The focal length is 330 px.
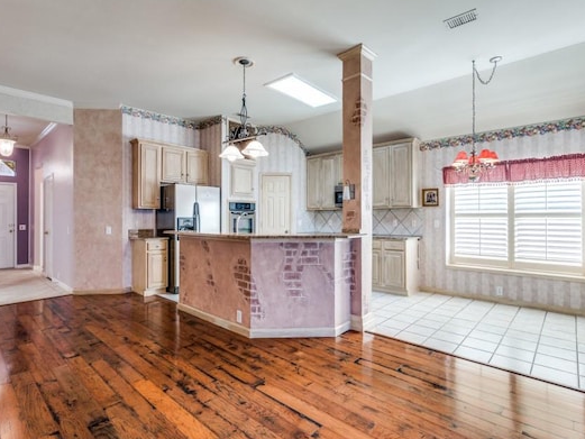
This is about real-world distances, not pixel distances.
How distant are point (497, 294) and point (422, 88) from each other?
3168 mm

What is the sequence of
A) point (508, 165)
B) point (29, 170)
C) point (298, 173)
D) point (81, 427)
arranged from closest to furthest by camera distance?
point (81, 427) < point (508, 165) < point (298, 173) < point (29, 170)

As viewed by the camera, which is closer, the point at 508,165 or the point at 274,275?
the point at 274,275

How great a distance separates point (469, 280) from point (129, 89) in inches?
225

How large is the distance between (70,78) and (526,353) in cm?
589

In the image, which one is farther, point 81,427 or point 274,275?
point 274,275

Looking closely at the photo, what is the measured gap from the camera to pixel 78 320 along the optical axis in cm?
385

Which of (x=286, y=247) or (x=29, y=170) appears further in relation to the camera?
(x=29, y=170)

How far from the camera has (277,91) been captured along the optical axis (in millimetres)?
4557

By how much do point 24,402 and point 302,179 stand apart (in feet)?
17.9

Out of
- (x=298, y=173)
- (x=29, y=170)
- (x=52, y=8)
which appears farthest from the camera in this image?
(x=29, y=170)

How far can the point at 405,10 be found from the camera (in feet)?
9.07

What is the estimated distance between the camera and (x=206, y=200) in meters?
5.46

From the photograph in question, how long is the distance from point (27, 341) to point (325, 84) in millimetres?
4387

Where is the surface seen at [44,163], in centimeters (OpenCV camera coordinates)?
(-515, -117, 678)

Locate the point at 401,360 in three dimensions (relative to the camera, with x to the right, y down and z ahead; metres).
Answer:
(0.93, 1.20, 2.82)

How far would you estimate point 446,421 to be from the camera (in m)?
1.99

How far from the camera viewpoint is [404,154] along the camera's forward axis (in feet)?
17.8

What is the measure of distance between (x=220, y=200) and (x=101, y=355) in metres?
3.26

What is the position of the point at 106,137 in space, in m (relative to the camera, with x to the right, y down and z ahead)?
(-2.94, -1.30, 5.15)

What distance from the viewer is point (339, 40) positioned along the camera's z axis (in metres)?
3.27

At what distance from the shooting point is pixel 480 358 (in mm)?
2883

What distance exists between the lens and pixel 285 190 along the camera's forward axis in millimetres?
6522
